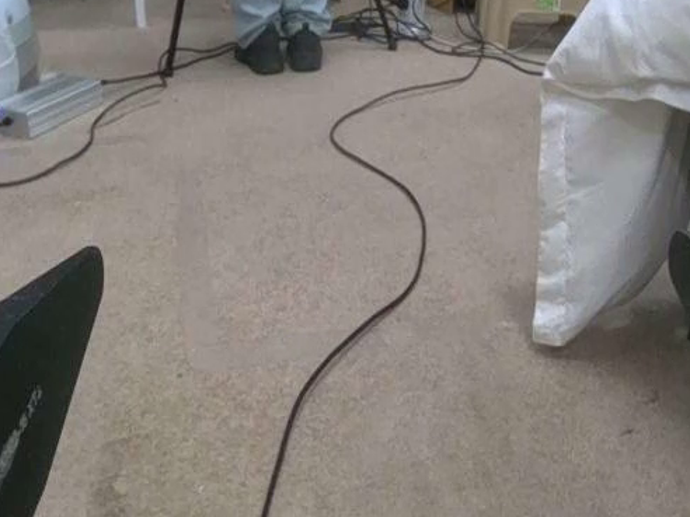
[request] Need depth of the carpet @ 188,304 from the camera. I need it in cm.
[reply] The carpet @ 188,304 sits about 99.5 cm away.
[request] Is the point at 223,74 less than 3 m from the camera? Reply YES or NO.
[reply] YES
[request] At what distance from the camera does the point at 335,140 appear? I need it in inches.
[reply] 58.1 in or so.
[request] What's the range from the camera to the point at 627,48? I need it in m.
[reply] Close to 0.756 m.
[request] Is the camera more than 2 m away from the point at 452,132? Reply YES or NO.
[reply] NO
